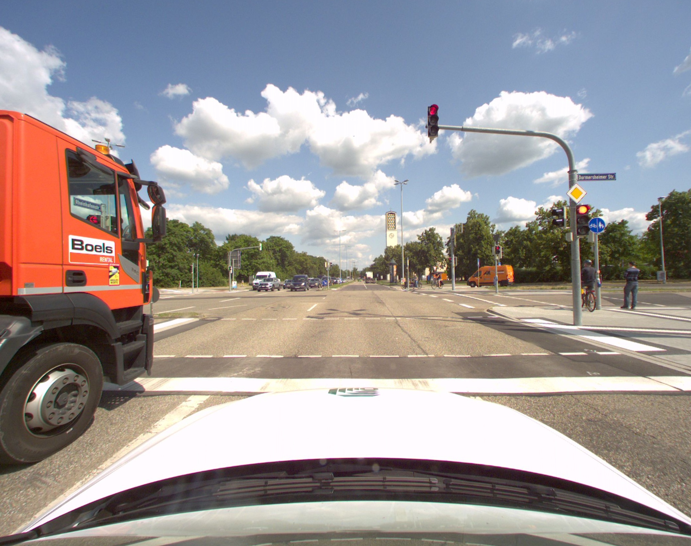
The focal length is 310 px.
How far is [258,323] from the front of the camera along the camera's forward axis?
950cm

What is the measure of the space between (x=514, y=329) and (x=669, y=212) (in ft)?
127

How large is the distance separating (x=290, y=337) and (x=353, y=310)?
551cm

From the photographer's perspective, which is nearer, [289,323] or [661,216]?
[289,323]

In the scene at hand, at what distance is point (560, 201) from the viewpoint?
3557cm

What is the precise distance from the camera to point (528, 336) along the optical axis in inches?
279

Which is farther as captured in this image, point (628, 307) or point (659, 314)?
point (628, 307)

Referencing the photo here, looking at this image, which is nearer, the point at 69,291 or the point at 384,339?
the point at 69,291

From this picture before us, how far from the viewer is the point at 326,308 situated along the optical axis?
13.6m

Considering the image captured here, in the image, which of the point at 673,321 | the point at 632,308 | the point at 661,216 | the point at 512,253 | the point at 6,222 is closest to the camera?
the point at 6,222

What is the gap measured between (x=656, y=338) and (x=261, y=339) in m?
8.57

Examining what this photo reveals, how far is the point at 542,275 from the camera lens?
39.9 m

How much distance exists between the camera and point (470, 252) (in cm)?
5522

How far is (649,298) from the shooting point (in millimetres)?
14564

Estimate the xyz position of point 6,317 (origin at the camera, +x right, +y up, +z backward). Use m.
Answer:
(-2.68, -0.34, -2.45)

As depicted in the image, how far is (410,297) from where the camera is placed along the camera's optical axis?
18.7 m

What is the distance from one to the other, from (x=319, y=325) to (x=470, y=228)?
176 feet

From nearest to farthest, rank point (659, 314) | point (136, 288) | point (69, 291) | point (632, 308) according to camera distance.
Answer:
point (69, 291)
point (136, 288)
point (659, 314)
point (632, 308)

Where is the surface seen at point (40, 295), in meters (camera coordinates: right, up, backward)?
(-2.64, -0.19, -2.68)

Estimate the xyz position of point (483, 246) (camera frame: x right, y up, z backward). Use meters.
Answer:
(23.89, 4.52, -52.51)

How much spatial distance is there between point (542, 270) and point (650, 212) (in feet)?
38.5

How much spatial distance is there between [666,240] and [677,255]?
422 centimetres

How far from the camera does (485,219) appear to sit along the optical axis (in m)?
54.9
